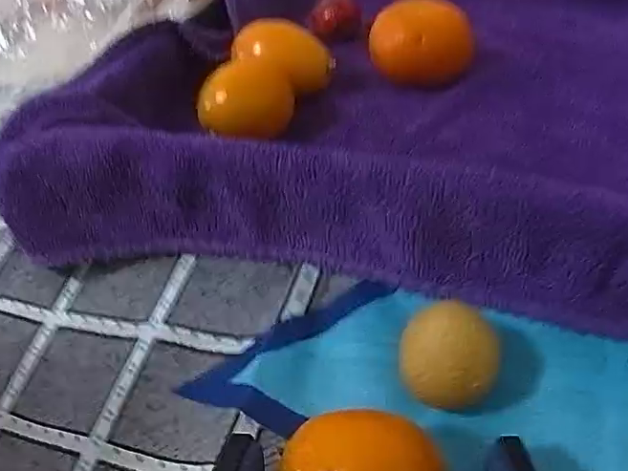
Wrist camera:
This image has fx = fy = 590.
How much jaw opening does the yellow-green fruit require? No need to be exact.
0.02 meters.
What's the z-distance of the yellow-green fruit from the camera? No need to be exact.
0.13 meters.
